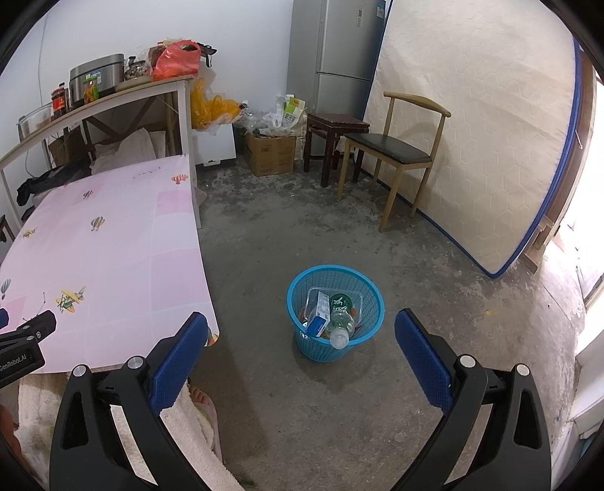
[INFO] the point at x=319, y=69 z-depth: 4.4 feet
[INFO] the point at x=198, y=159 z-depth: 4.9 feet
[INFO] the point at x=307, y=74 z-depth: 4.9 feet
